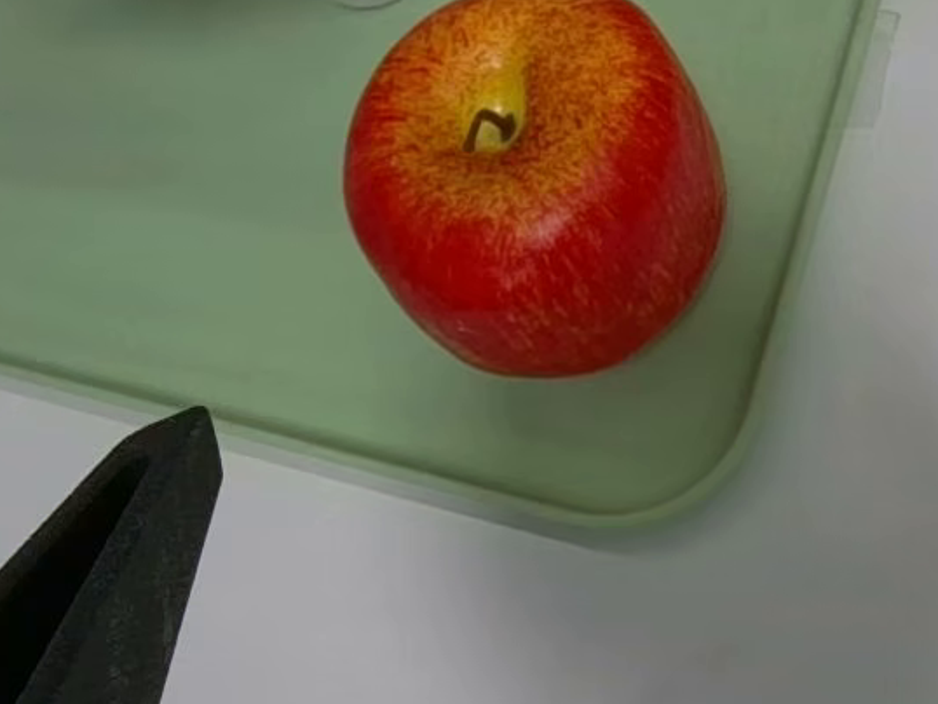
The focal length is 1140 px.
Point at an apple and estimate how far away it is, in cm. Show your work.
Location: (534, 169)
Endpoints: (435, 13), (638, 351)
Apparent span = sqrt((638 - 435)^2 + (351 - 13)^2) = 394 px
True span: about 7.9 cm
Distance from the camera = focal length * true span / apparent span = 1140 * 7.9 / 394 = 22.9 cm
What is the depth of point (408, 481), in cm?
27.7
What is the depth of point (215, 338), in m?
0.314
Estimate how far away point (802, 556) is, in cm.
24.9
